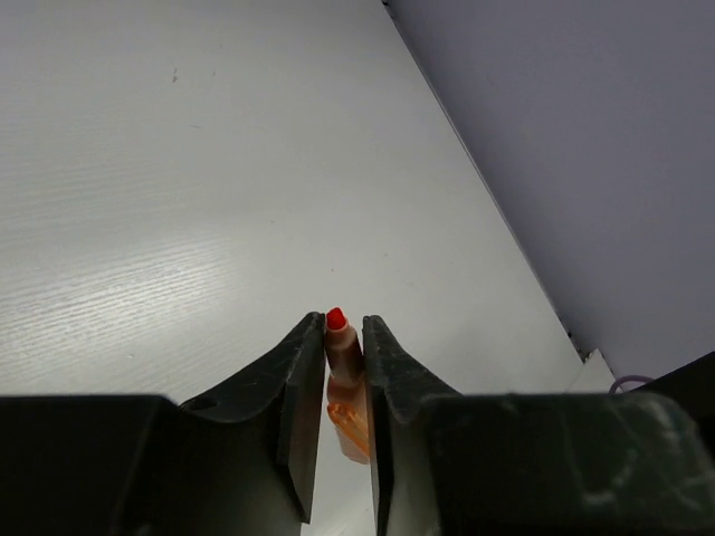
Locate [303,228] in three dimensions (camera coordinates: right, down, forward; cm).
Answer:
(-5.5, -4.4, 41.7)

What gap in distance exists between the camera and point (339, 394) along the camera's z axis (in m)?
0.143

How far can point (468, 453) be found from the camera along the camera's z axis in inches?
1.24

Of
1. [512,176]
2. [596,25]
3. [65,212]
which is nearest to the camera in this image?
[65,212]

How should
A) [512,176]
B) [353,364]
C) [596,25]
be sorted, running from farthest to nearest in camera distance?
[512,176] > [596,25] > [353,364]

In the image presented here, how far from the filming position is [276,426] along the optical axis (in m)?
0.066

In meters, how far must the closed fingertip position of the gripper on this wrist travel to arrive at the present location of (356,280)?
0.288

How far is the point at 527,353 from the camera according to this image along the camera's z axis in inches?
23.12

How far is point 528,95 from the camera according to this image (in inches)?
26.65

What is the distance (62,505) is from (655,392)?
7.27 inches

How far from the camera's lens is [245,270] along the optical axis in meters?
0.360

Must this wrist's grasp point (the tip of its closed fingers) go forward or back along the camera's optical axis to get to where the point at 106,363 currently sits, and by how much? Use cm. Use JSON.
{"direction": "forward", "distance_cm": 12.1}

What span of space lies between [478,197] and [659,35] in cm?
30.1

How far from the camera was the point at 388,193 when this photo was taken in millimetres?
525

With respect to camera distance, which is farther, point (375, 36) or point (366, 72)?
point (375, 36)

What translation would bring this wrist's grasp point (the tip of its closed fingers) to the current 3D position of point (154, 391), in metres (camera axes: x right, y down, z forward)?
(-0.128, 0.060, 0.133)

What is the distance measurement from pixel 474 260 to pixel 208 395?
1.786 ft

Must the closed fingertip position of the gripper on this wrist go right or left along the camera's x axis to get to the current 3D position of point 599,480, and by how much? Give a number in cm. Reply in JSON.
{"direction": "right", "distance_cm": 2.3}

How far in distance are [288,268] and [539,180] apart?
0.495 m

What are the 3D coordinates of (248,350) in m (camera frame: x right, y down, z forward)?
(-0.086, 0.058, 0.335)

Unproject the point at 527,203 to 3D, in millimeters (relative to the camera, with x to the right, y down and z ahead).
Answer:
(278, -117, 725)

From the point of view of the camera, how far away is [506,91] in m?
0.697

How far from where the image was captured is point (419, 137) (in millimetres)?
625

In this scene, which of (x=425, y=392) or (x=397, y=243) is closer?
(x=425, y=392)

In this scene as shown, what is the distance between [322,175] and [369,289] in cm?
13.1

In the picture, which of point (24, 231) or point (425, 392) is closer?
point (425, 392)

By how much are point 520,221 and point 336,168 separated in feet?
1.298
